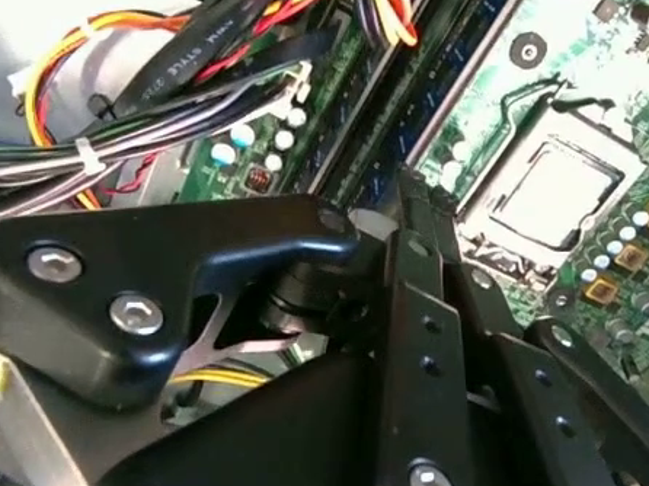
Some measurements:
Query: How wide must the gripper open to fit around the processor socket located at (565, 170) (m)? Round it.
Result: 0.06m wide.
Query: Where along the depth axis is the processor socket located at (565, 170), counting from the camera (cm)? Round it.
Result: Roughly 20cm.
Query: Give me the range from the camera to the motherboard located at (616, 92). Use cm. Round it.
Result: 19cm.
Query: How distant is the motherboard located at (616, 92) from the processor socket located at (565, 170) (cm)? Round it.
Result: Straight line: 3cm.
